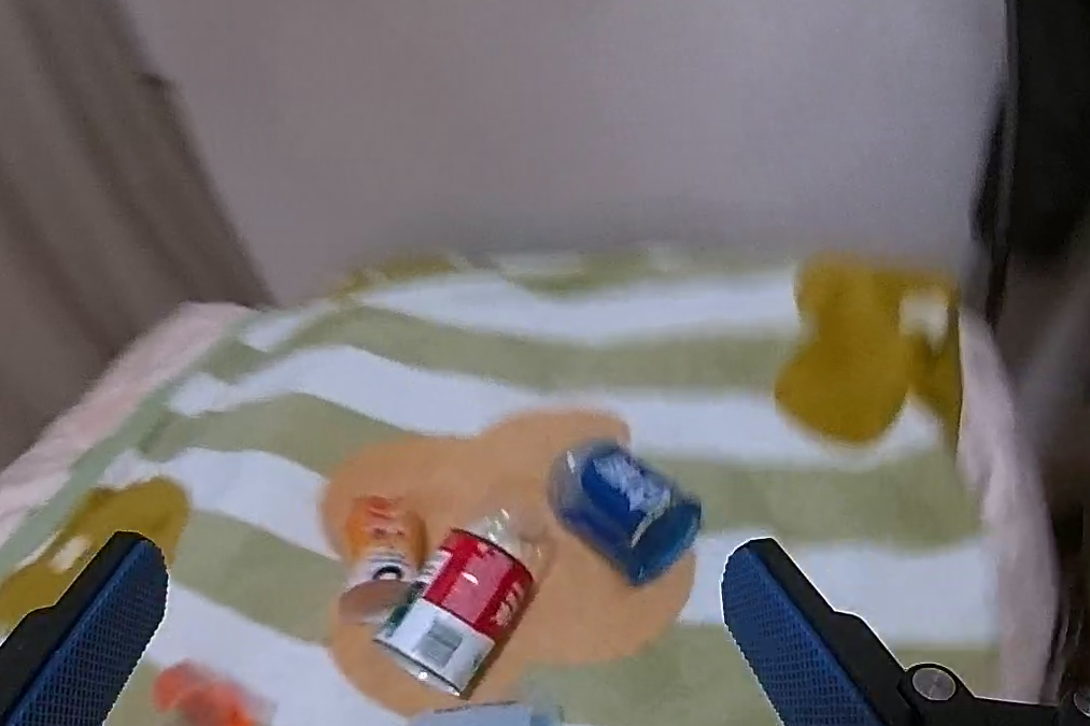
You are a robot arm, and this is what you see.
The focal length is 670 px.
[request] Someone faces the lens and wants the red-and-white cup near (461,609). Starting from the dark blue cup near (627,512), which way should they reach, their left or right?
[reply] Right
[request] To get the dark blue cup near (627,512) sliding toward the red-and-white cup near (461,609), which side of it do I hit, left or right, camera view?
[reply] Right
